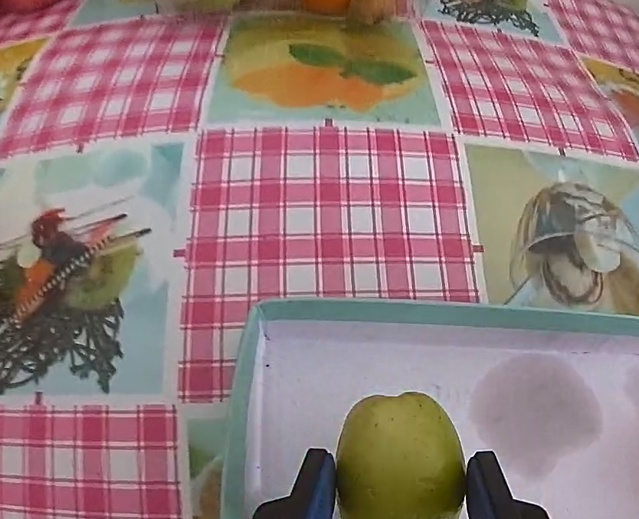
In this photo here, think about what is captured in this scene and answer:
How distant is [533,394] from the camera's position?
0.168 meters

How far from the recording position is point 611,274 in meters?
0.200

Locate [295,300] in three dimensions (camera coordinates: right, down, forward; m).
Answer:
(-0.008, 0.013, 0.151)

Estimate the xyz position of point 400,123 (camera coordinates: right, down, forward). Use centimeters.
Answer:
(3.8, -6.8, 22.5)

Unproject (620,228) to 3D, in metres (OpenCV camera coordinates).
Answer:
(0.156, -0.022, 0.211)

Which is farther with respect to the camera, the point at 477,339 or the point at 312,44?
the point at 312,44

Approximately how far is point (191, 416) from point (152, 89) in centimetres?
16.9

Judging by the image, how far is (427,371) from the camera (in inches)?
6.68

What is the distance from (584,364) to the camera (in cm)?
17.5

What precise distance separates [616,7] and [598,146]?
9.77 inches

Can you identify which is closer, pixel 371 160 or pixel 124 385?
pixel 124 385

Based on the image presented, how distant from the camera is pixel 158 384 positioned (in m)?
0.166

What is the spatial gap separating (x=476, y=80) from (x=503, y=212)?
9.3cm

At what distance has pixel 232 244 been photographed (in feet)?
0.638

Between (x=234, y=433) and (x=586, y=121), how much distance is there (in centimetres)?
25.4

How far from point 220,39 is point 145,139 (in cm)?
8.6

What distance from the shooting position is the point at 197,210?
7.89 inches

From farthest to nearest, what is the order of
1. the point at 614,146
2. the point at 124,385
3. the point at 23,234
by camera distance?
1. the point at 614,146
2. the point at 23,234
3. the point at 124,385

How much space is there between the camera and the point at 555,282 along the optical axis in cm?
19.6

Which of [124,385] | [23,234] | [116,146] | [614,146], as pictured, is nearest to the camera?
[124,385]

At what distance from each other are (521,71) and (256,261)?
0.675ft

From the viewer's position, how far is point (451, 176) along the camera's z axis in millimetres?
213
